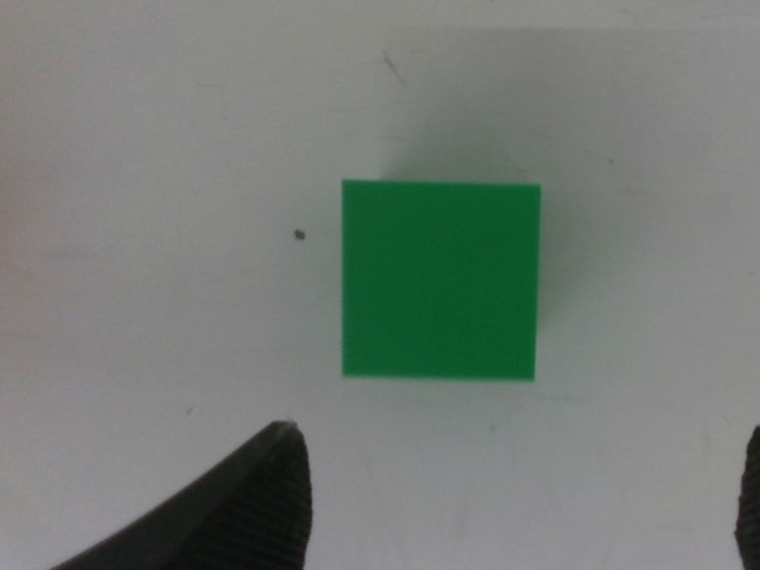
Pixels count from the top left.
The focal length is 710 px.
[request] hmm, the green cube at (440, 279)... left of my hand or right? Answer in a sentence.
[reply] For alignment with the green cube at (440, 279), the direction of travel is left.
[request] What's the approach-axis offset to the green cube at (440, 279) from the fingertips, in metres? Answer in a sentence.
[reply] The forward offset of the green cube at (440, 279) from the gripper's fingertips along the approach axis is 0.071 metres.
